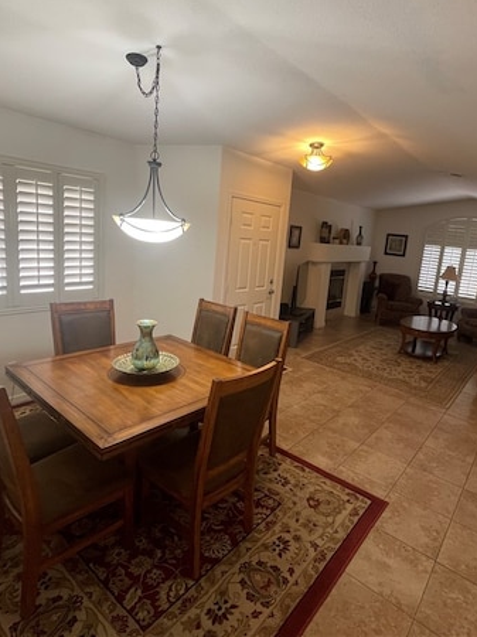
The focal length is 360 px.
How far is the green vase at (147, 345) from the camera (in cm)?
204.3
